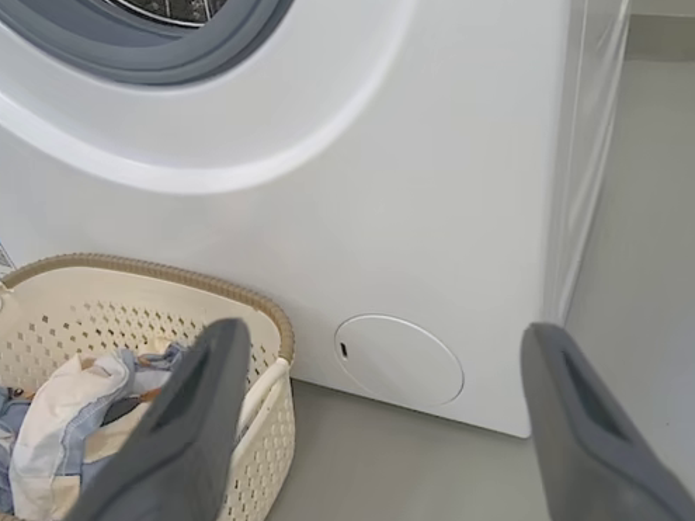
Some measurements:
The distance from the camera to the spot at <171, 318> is 0.570 m.
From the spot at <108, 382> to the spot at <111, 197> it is 0.136 m.
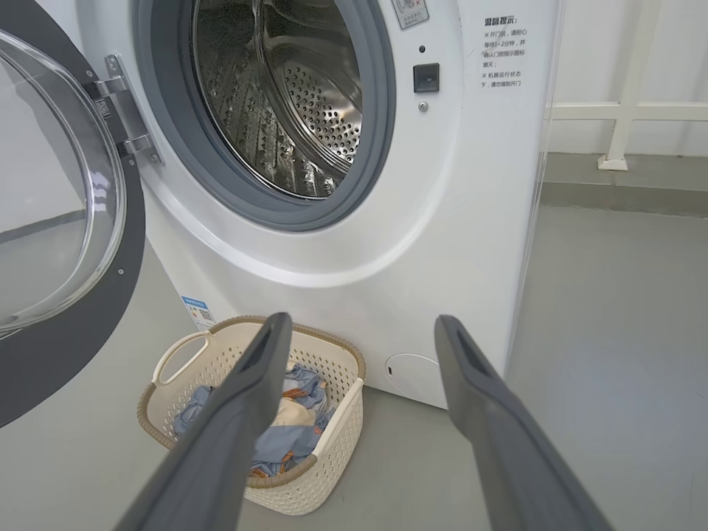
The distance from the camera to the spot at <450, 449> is 0.482 m.
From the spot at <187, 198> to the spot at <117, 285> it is 0.146 m.
